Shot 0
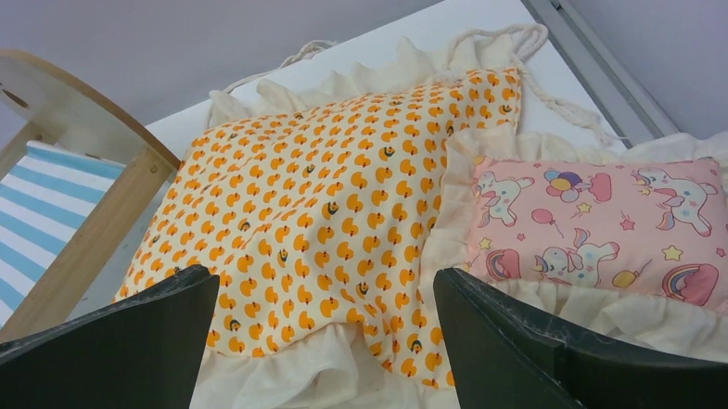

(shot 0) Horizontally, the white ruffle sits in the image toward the right.
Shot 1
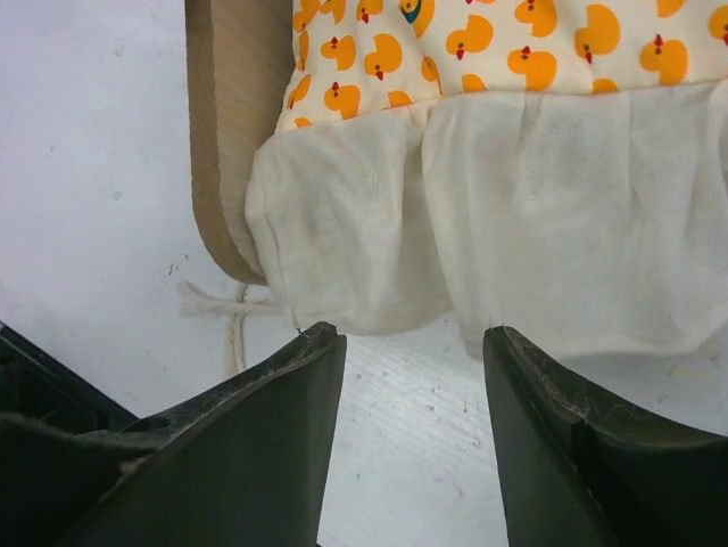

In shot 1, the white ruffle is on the right.
